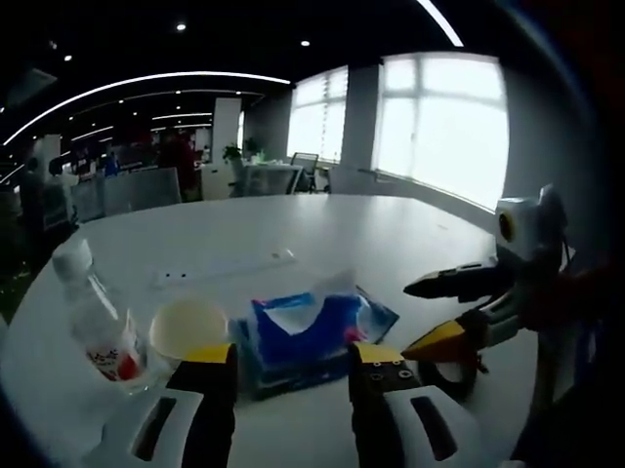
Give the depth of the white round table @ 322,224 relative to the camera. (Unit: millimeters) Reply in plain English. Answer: Somewhere near 583 millimetres.
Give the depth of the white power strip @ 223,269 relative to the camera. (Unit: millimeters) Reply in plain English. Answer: Somewhere near 367 millimetres.
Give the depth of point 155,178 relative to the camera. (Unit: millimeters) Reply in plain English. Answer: Somewhere near 873 millimetres.
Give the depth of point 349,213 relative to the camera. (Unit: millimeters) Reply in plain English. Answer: Somewhere near 693 millimetres.
